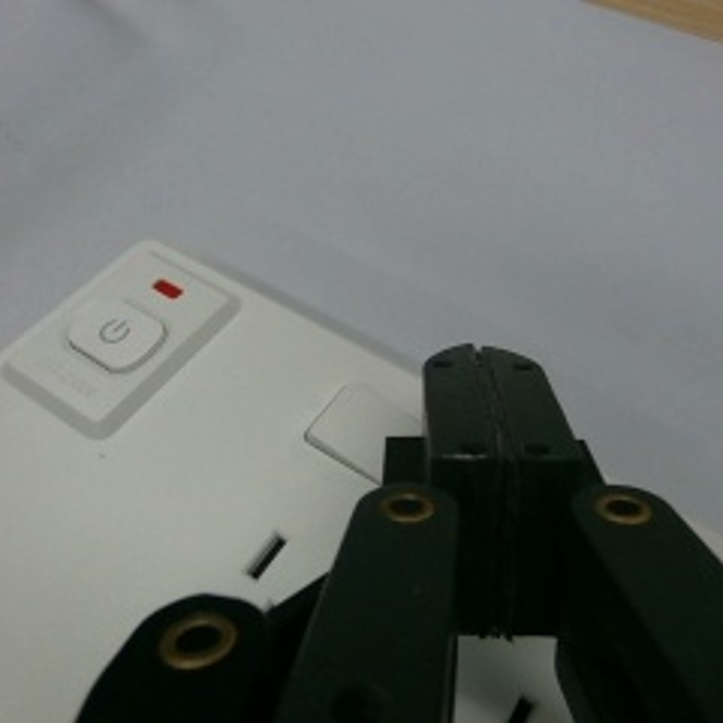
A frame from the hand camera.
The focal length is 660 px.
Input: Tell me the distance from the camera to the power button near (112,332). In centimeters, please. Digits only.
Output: 12.5
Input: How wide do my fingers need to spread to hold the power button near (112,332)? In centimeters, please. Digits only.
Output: 1.3
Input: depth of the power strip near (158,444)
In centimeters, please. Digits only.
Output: 11.3
